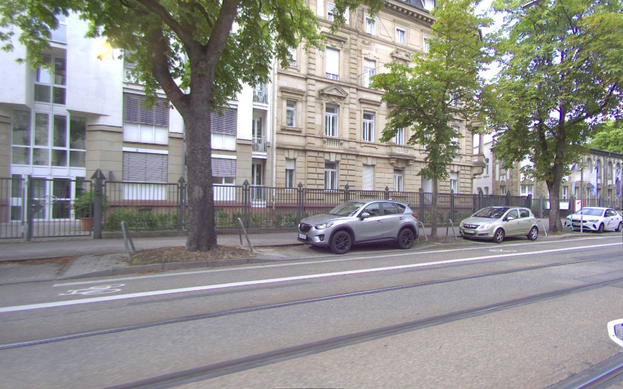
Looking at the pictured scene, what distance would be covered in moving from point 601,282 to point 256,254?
7.73m

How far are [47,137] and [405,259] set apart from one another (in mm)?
17430

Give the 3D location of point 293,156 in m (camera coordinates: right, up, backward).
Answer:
(-1.32, 2.59, -21.07)

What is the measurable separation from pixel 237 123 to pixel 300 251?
1185cm

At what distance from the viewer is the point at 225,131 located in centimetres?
1907

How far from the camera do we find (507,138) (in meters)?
17.1

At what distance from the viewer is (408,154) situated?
82.4 ft

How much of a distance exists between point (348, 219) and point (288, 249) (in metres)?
2.13

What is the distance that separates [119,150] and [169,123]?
2.82m

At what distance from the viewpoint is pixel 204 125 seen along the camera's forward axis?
8448 millimetres

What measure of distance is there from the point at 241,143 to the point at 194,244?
11.9m

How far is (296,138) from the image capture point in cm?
2117

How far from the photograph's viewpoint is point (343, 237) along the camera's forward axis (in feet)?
32.8

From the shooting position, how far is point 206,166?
8.53 m

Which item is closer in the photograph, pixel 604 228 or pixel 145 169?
pixel 145 169

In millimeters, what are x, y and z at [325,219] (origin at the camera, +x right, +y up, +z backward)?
(365, -675, -9837)

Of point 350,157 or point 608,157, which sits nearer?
point 350,157

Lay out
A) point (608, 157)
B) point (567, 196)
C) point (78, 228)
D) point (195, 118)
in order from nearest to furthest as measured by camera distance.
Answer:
point (195, 118)
point (78, 228)
point (567, 196)
point (608, 157)

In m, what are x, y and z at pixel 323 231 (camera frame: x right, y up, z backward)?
(0.28, -1.01, -9.57)

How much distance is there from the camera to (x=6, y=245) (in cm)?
947

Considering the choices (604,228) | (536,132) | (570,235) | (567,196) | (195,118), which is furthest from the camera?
(567,196)

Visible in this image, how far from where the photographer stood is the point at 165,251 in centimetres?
829
